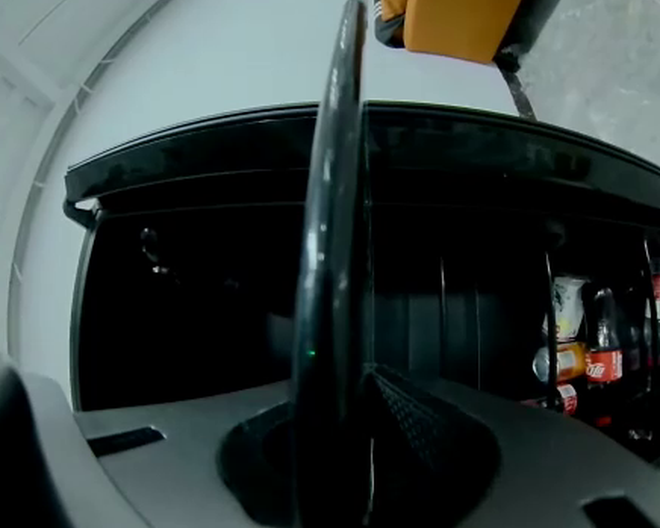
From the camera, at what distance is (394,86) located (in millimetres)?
642

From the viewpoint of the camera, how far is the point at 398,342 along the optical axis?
0.421 m

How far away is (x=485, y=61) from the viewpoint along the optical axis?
0.610m

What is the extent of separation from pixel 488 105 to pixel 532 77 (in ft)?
0.976

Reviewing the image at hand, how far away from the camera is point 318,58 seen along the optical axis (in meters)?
0.722

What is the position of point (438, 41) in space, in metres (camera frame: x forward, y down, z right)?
(0.593, -0.869, 0.384)

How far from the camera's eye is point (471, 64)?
632 mm

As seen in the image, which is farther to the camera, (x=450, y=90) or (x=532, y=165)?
(x=450, y=90)

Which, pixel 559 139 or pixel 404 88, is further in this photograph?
pixel 404 88

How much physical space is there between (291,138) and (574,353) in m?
0.511

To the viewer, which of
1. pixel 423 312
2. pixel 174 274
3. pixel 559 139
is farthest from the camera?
pixel 423 312

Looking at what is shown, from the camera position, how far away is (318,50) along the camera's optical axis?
0.734 m

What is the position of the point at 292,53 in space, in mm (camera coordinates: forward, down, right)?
(750, -869, -191)

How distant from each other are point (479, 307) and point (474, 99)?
746 mm

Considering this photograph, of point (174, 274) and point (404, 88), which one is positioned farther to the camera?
point (404, 88)

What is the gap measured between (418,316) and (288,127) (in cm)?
39.9

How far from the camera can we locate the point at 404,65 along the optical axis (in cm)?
65.9

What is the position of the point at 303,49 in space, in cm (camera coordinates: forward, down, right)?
(74.8, -89.9, -14.9)

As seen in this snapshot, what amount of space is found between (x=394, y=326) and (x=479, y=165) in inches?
14.06

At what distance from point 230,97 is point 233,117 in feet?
2.799

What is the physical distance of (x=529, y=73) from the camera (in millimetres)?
531

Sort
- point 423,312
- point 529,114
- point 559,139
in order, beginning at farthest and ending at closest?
1. point 529,114
2. point 423,312
3. point 559,139

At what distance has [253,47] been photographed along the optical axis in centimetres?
79.9
